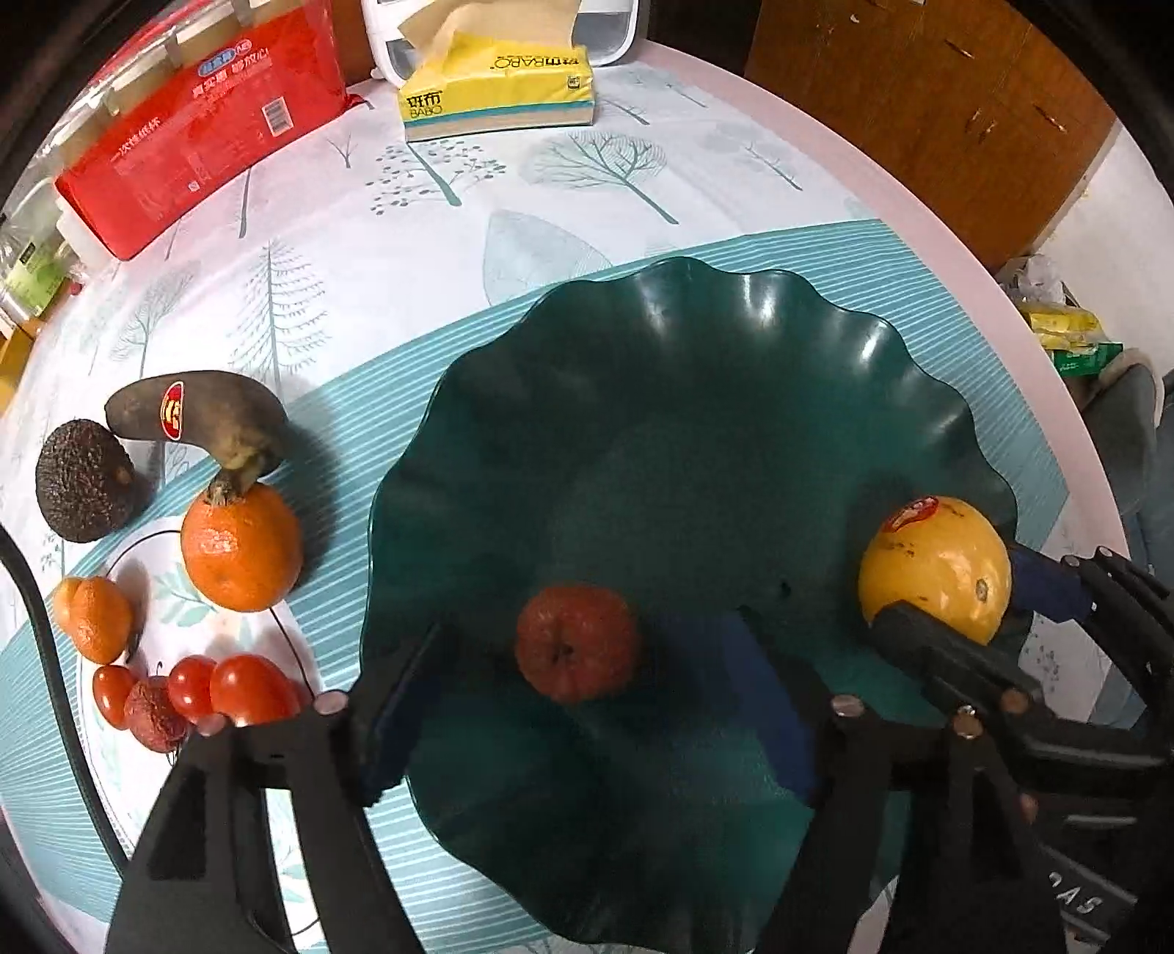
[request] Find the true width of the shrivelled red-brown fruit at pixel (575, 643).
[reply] 1.2 inches
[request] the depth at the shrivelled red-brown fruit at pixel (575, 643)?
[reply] 4.1 inches
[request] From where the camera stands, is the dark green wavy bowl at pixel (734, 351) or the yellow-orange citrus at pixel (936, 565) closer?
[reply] the yellow-orange citrus
